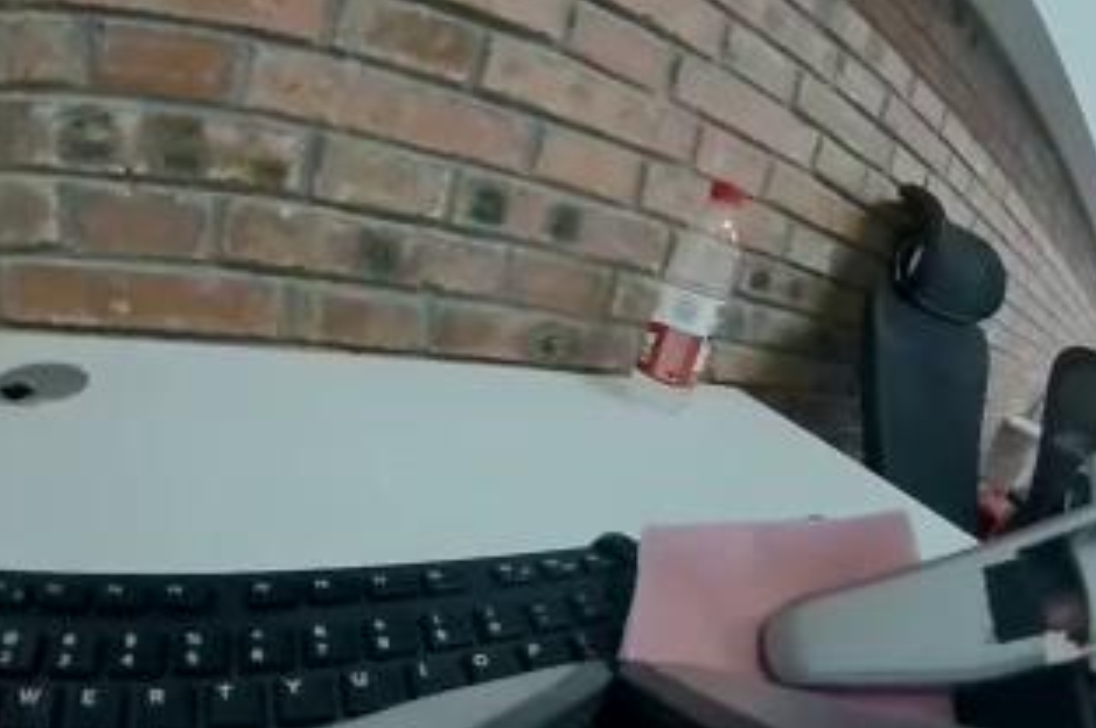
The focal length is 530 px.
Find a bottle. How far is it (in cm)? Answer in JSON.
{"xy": [705, 260], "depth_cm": 45.9}
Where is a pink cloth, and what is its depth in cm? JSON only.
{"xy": [712, 586], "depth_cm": 16.2}
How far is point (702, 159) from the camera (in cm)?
53.6
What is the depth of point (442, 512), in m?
0.277
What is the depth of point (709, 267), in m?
0.460
